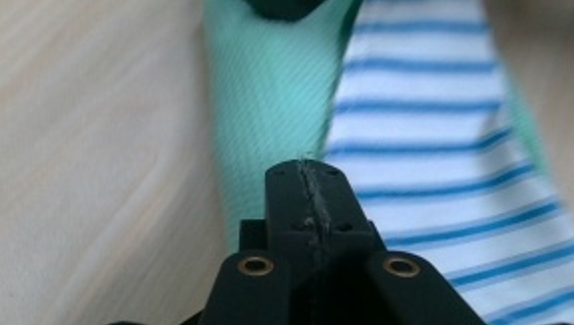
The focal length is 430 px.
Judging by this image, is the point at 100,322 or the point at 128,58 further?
the point at 128,58

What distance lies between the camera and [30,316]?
4.86 inches

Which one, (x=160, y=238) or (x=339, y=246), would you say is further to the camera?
(x=160, y=238)

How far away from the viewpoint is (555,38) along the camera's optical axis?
22.0 centimetres

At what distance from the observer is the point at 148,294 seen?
5.25 inches

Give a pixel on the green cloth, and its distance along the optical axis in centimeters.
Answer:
[266,98], 12.6 centimeters

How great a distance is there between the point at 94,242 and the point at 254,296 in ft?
0.304

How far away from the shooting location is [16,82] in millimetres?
149

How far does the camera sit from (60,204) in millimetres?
137

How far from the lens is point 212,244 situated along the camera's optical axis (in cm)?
14.4

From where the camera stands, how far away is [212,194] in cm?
15.1

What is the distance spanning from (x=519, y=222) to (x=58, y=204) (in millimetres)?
167

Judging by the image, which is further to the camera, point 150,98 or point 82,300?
point 150,98

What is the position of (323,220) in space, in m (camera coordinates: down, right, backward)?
(0.011, 0.007, -0.080)

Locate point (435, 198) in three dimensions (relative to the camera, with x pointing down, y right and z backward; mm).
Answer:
(12, 48, -144)

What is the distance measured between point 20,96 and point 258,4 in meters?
0.092

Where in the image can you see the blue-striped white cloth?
(441,130)

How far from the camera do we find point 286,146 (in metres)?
0.119

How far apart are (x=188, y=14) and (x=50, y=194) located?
0.293 ft
